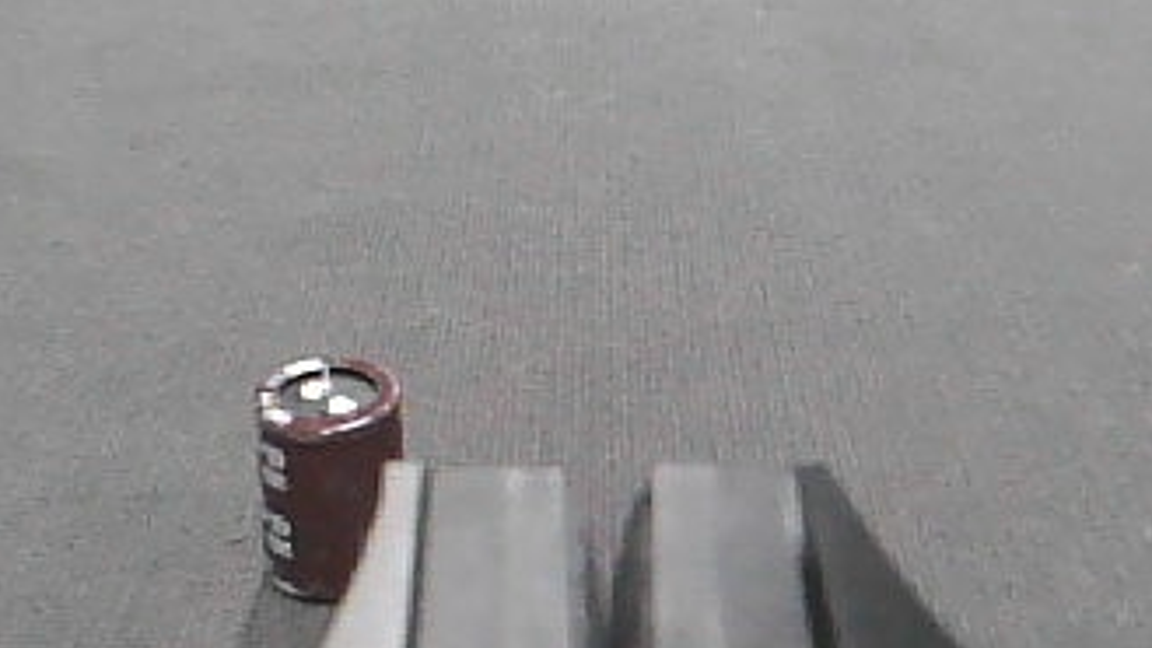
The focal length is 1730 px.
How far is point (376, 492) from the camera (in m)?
0.374
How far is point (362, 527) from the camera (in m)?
0.374
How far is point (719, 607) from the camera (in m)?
0.098
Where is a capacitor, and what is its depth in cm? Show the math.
Location: (320, 474)
Endpoints: (330, 359), (330, 600)
Size in pixels = 600 - 359 = 241 px
Physical size ≈ 5.1 cm
Depth = focal length · physical size / size in pixels = 1730 · 5.1 / 241 = 36.6 cm
